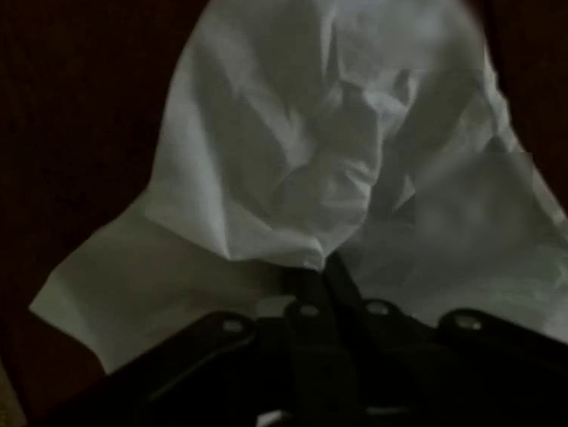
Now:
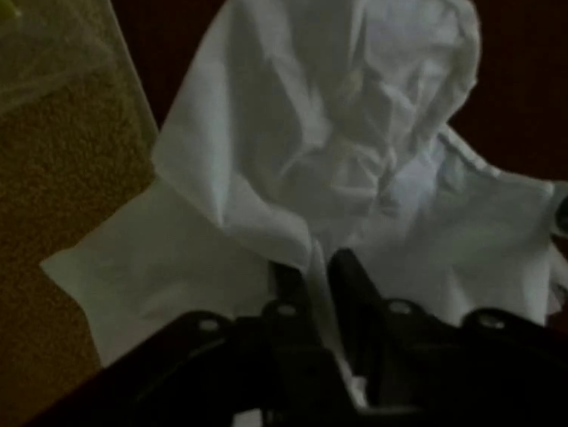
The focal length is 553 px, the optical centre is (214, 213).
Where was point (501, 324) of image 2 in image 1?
on the gripper
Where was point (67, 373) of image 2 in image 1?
out of view
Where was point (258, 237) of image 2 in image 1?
moved
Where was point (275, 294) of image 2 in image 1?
on the gripper
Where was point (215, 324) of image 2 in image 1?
on the gripper
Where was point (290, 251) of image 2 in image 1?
moved
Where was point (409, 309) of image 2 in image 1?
on the gripper
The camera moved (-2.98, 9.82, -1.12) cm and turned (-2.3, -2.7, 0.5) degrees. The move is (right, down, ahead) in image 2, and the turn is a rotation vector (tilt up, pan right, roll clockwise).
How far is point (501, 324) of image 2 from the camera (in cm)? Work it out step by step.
In image 1: it moves with the camera, so can't triangulate
Estimated depth ≈ 11.8 cm
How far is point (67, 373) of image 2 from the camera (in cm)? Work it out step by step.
In image 1: out of view, so can't triangulate
Estimated depth ≈ 21.3 cm
